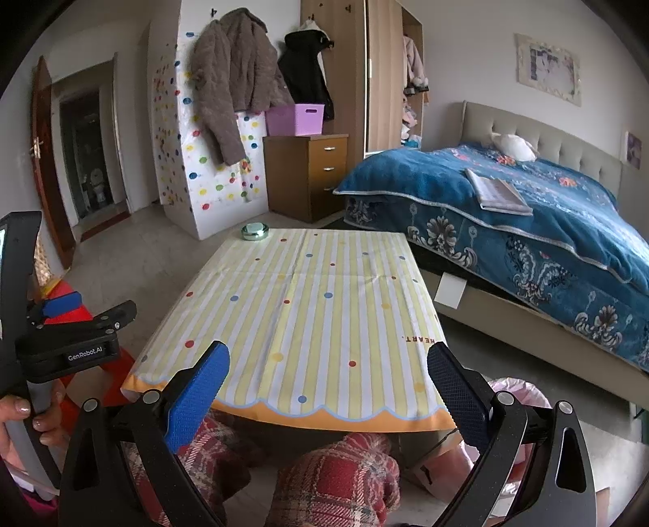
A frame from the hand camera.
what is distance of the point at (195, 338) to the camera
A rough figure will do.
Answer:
32 centimetres
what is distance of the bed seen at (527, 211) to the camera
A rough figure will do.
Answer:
44 centimetres
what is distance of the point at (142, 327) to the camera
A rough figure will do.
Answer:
87 centimetres
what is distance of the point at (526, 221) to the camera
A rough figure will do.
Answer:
45 centimetres
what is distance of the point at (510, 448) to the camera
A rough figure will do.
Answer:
4 centimetres
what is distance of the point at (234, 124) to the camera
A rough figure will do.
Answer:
115 centimetres
